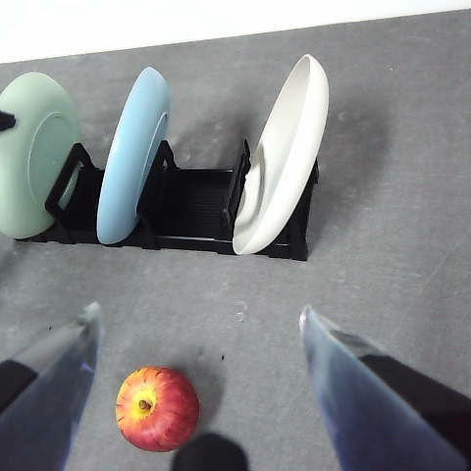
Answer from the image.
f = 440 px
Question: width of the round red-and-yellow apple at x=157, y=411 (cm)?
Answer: Around 7.1 cm

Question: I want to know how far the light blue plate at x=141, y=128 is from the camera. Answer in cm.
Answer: Around 40.4 cm

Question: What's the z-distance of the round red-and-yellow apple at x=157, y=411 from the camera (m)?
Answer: Around 0.370 m

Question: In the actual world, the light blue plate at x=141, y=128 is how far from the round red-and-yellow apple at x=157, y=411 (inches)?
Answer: Around 9.8 in

